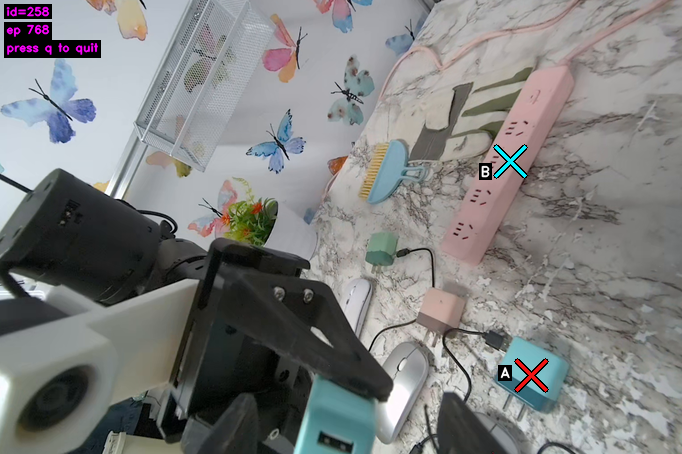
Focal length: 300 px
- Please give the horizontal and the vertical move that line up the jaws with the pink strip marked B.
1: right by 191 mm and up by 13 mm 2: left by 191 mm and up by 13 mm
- 1
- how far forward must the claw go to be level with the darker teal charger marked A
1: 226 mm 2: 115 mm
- 2
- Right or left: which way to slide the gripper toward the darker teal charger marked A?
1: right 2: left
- 1
